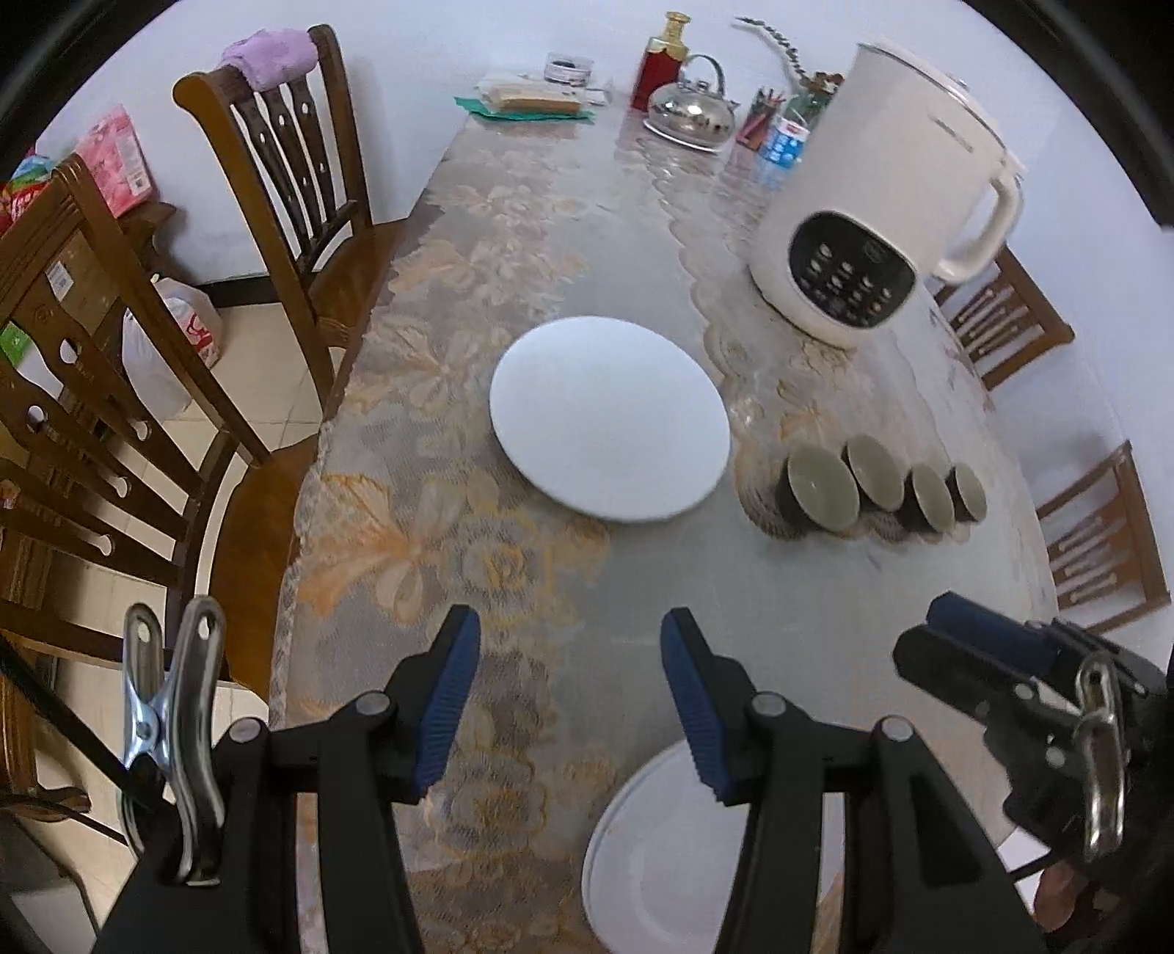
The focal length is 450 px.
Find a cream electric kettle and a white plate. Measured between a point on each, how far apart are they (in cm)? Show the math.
Cream electric kettle: pixel (833, 276), depth ≈ 28.9 cm
White plate: pixel (613, 422), depth ≈ 27.3 cm
Difference in the image plane ≈ 23.3 cm
Depth difference = 28.9 − 27.3 = 1.6 cm
Distance = √(difference in the image plane² + depth difference²) = √(23.3² + 1.6²) = 23.4 cm
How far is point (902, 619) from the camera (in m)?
0.25
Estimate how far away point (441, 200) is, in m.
0.36
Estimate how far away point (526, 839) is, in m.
0.17
